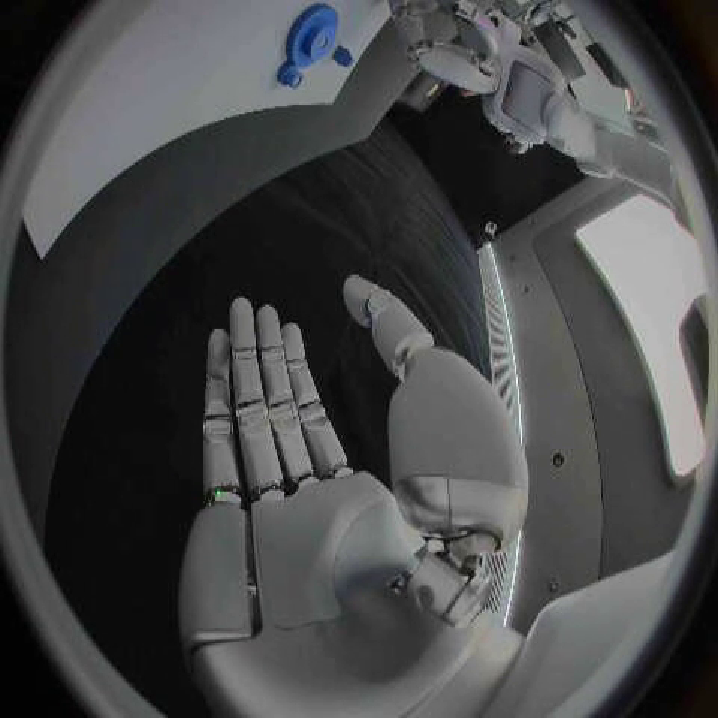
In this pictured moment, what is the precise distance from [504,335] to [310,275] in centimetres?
219.8

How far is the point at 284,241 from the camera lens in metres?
0.629

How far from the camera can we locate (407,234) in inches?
48.50

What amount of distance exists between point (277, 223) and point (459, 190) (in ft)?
10.531

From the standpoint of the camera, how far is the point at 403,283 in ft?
3.292

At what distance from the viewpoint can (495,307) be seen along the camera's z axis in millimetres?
2163

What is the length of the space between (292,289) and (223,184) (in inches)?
16.33

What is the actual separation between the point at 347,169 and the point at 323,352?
3.281 ft

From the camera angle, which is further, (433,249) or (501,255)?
(501,255)

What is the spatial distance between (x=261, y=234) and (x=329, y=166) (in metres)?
0.653

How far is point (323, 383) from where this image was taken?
572 millimetres

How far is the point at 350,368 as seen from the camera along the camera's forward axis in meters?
0.643

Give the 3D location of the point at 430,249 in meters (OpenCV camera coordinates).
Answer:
(0.584, -0.674, 1.409)

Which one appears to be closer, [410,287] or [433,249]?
[410,287]

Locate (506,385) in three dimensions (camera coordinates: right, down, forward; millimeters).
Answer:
(1391, 199, 1532)

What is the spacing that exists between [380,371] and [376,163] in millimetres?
1413

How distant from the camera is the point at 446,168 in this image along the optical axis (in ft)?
7.865

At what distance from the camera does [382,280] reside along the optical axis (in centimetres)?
89.2

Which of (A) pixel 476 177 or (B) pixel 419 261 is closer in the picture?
(B) pixel 419 261

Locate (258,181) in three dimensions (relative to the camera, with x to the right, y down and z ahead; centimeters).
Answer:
(-15.6, -22.9, 25.8)

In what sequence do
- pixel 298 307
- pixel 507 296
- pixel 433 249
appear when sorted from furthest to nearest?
pixel 507 296 > pixel 433 249 > pixel 298 307

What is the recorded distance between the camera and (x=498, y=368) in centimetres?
166.1

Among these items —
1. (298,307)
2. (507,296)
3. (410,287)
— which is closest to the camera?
(298,307)
